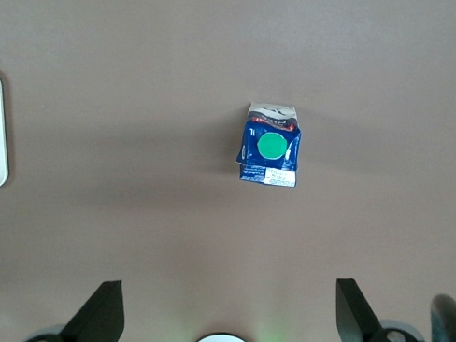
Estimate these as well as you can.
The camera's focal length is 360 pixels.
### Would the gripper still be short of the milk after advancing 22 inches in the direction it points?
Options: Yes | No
No

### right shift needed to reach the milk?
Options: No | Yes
Yes

